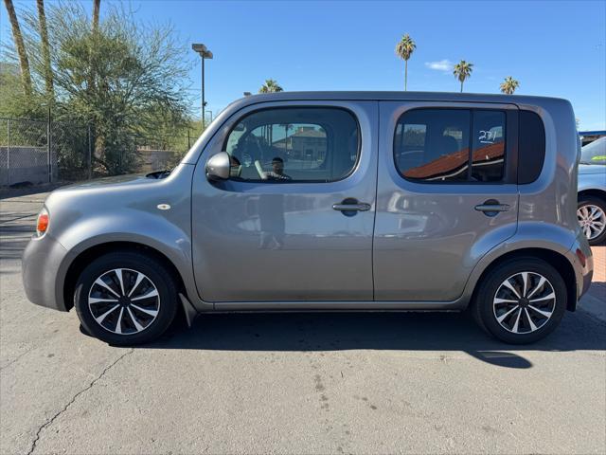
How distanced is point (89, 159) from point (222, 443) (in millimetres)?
17392

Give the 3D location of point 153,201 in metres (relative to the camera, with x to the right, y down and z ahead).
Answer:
(-1.11, -0.19, 3.33)

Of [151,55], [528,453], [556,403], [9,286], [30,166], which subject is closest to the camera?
[528,453]

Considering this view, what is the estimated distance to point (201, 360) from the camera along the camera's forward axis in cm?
338

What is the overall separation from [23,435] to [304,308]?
1.96 metres

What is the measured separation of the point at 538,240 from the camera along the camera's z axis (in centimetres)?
348

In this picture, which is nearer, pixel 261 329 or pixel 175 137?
pixel 261 329

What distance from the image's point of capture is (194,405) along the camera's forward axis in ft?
9.26

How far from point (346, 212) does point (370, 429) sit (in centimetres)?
150

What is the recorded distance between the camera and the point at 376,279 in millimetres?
3473

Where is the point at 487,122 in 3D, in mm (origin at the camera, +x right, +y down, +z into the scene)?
(1451, -825, 3523)

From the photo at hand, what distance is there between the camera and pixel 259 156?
3463 millimetres

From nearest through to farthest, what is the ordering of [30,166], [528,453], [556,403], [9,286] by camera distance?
[528,453], [556,403], [9,286], [30,166]

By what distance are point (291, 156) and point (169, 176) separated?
936 millimetres

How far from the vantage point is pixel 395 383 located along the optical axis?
3121 mm

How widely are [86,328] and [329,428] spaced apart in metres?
2.12

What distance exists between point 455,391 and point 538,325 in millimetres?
1131

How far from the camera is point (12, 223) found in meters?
8.80

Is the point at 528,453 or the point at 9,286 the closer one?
the point at 528,453

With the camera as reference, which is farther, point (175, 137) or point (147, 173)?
point (175, 137)

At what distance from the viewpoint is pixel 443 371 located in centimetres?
330

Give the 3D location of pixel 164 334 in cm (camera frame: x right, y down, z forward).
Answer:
(-118, 90, 379)

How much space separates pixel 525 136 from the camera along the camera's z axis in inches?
139
